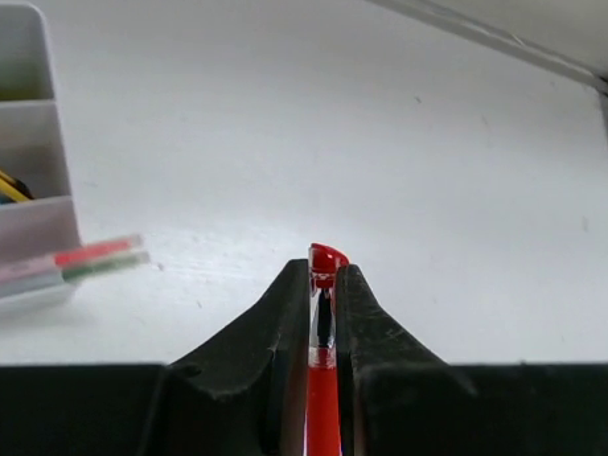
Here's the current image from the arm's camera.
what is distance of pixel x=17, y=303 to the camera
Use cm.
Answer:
32.5 centimeters
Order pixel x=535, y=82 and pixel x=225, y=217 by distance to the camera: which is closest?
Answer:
Pixel x=225, y=217
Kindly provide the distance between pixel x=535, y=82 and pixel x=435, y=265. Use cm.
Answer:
35.5 centimeters
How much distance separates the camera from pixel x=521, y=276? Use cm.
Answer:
59.0 centimeters
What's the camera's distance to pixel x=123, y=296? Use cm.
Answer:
39.7 centimeters
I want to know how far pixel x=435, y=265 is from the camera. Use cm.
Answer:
53.6 centimeters
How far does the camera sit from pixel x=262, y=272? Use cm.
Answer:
45.0 centimeters
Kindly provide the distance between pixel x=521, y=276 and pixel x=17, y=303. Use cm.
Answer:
50.3 centimeters
